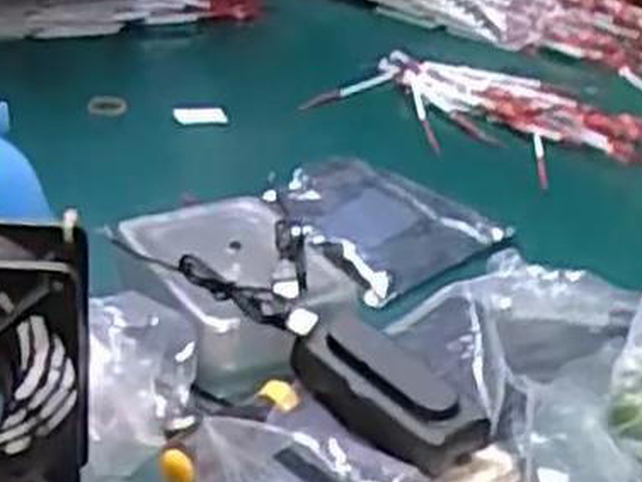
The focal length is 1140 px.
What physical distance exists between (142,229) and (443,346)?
19.4cm

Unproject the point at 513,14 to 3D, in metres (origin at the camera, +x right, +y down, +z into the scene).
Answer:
(0.204, -0.240, 1.217)

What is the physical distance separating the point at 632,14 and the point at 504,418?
0.779 m

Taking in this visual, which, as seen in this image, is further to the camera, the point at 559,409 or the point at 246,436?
the point at 559,409

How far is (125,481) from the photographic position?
526 millimetres

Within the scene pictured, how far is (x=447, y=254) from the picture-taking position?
773mm

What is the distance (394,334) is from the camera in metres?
0.638

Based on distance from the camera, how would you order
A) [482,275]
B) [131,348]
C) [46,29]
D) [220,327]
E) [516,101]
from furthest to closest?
1. [46,29]
2. [516,101]
3. [482,275]
4. [220,327]
5. [131,348]

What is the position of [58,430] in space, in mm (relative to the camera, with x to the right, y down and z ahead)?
(-113, 82, 490)

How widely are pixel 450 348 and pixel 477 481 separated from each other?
3.68 inches

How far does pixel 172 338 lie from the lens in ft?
1.804

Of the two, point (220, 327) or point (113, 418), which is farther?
point (220, 327)

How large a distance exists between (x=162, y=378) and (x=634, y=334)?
0.834 ft

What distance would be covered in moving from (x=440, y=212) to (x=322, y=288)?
230 millimetres

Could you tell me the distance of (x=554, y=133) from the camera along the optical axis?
0.973m

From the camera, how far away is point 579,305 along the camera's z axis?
0.697m

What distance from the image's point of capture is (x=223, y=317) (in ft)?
1.990

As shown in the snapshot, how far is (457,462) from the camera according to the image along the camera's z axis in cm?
55.2

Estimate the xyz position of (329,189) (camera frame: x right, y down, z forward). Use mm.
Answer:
(6, -38, 844)

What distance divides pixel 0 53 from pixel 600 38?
61.4cm

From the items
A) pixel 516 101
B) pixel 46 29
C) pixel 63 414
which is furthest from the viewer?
pixel 46 29

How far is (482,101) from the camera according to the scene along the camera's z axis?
1001 millimetres
